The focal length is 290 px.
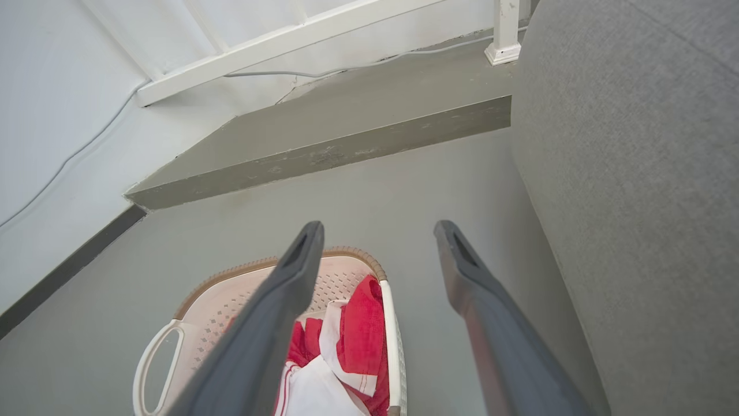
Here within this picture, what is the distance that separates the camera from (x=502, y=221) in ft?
1.48

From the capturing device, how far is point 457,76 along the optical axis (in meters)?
0.62

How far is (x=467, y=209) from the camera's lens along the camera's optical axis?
0.48 meters

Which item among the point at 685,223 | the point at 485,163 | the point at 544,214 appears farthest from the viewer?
the point at 485,163

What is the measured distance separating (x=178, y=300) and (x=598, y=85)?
0.72m

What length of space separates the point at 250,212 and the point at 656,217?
2.210 ft

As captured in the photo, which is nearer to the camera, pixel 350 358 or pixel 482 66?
pixel 350 358

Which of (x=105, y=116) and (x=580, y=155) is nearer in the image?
(x=580, y=155)

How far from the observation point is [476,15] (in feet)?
2.31

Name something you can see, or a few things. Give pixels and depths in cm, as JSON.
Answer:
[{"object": "laundry basket", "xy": [202, 306], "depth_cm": 37.8}]

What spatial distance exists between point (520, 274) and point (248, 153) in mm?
624

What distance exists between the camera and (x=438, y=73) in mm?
649

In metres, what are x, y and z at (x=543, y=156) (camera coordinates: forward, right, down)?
(0.282, 0.174, -0.052)

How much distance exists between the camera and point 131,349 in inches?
20.71

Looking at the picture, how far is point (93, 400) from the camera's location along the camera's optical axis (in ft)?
1.57

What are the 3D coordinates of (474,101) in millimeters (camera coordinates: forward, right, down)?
(547, 203, -205)

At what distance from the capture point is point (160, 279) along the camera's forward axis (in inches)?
24.35

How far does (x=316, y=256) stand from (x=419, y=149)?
548 millimetres
